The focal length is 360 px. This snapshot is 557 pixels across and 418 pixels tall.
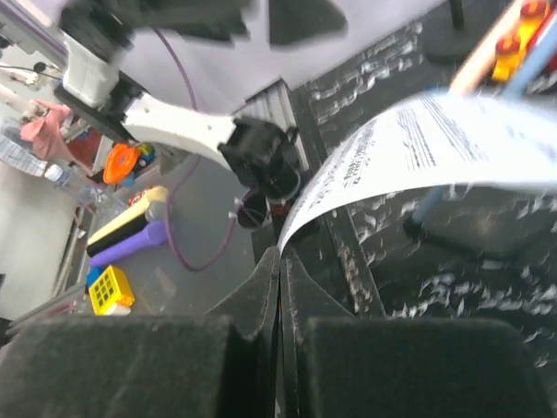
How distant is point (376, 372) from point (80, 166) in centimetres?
147.0

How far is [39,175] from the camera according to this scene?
2.405m

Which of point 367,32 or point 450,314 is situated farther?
point 367,32

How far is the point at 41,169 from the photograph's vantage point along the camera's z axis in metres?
2.440

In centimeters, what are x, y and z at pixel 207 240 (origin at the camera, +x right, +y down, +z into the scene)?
(-12.4, 5.5, 64.1)

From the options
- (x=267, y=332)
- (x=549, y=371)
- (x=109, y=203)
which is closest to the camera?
(x=267, y=332)

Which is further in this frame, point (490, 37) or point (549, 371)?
point (490, 37)

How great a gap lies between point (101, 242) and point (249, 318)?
789 mm

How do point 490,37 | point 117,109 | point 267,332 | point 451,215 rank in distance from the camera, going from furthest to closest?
point 117,109 → point 490,37 → point 451,215 → point 267,332

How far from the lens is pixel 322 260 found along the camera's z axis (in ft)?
1.626

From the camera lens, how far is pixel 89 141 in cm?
127.1

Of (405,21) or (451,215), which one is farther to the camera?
(405,21)

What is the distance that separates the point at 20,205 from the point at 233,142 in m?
2.490

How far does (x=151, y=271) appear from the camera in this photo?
2.230 feet

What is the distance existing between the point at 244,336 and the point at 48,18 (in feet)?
2.595

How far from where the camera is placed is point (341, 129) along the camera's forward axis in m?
0.605

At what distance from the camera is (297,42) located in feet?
0.931

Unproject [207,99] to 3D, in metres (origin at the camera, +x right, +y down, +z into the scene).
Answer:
(-0.158, -0.242, 0.799)

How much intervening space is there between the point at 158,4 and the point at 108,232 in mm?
649

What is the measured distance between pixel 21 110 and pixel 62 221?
1641 millimetres

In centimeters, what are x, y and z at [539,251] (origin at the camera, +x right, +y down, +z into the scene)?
(26.4, 4.3, 35.7)

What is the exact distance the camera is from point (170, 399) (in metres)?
0.029

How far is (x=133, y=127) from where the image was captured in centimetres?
56.3
